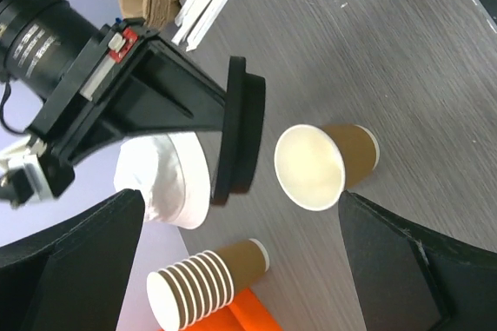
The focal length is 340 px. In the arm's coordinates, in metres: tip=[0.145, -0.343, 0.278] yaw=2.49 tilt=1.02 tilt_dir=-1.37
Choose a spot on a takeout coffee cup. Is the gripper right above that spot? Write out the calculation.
Takeout coffee cup: at (321, 167)
Where the gripper would land: (462, 124)
Offset right in the picture ~ -0.085 m
Offset up in the picture ~ -0.043 m
Picture right, in the arm's axes = (cos(yaw), sin(yaw)) = (cos(2.49), sin(2.49)) = (-0.795, 0.606)
Picture up, in the arm's axes = (-sin(yaw), cos(yaw)) = (-0.606, -0.795)
Move = offset right * picture right + offset up * picture up = -0.085 * (-0.795, 0.606) + (-0.043) * (-0.606, -0.795) = (0.094, -0.017) m
Goal = tip + move = (0.145, -0.343) + (0.094, -0.017) = (0.239, -0.360) m
Length of the move = sqrt(0.094**2 + (-0.017)**2) = 0.096 m
Lined up (within 0.02 m)? 0.096 >= 0.02, so no
